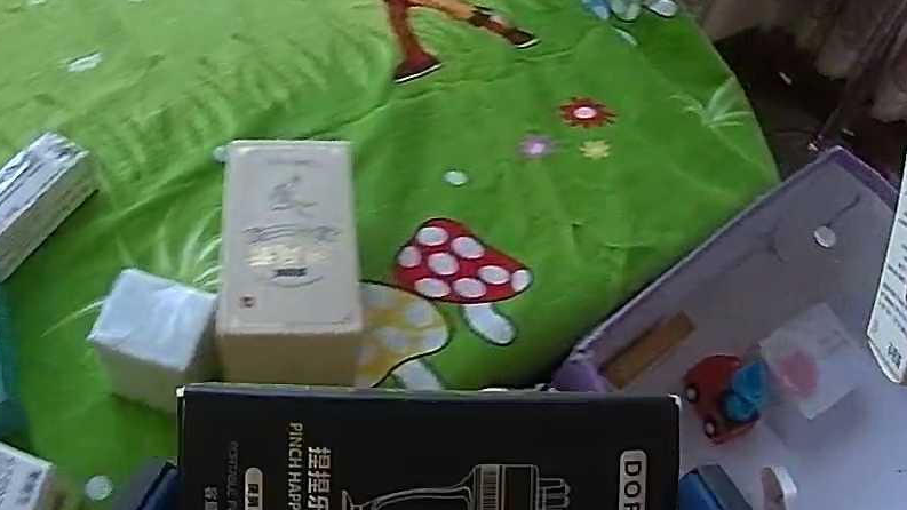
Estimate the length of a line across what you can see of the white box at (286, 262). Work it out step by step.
Physical size ~ 5.0 cm
Edges: (222, 262), (357, 264)
Size in pixels = sqrt((357 - 222)**2 + (264 - 262)**2) = 135 px
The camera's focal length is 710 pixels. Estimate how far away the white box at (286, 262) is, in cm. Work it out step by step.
Distance = focal length * physical size / size in pixels = 710 * 5.0 / 135 = 26.3 cm
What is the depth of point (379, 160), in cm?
36.2
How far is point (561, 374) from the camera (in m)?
0.311
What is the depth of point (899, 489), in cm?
41.5
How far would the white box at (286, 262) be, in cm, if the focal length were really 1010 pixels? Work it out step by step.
Distance = focal length * physical size / size in pixels = 1010 * 5.0 / 135 = 37.4 cm
